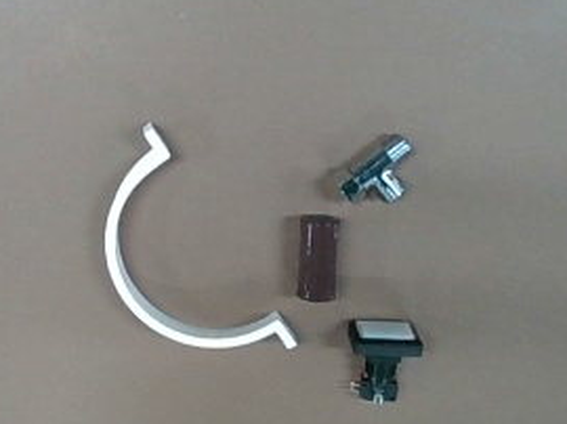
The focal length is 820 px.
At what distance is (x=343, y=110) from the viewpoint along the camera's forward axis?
615 mm

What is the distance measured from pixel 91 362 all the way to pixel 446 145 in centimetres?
32.0

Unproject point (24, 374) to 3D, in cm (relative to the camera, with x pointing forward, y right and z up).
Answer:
(63.3, -20.8, -13.1)

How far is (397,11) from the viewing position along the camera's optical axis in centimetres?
60.4

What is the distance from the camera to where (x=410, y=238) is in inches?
25.17

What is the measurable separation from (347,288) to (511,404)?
0.162 metres

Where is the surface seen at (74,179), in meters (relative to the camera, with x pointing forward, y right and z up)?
(0.605, -0.159, 0.025)

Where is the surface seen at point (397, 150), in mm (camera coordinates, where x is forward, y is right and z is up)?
(606, 80, 45)

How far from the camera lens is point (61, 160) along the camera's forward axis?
1.972 feet

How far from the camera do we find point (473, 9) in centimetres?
60.9

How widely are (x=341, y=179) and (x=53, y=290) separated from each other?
23.7cm

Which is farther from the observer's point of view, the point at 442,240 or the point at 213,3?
the point at 442,240

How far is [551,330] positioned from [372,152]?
19.9 centimetres

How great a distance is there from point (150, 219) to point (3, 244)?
117 mm

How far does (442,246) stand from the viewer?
25.33 inches

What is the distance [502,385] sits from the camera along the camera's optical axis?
67.1 centimetres

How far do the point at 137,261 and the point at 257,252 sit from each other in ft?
0.303

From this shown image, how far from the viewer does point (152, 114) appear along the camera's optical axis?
0.601 metres

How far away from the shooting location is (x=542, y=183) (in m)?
0.641
